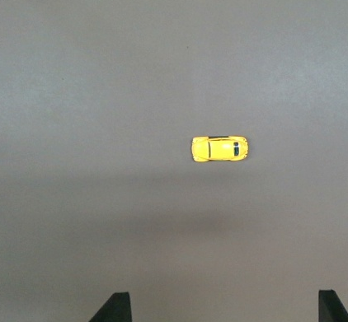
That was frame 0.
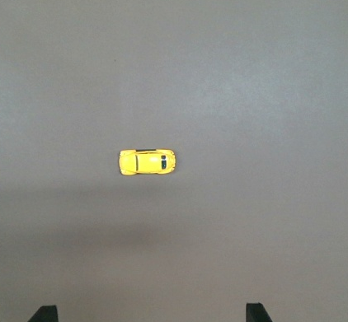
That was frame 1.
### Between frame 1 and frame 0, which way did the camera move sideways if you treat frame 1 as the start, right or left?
left

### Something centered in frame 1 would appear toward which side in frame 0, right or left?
right

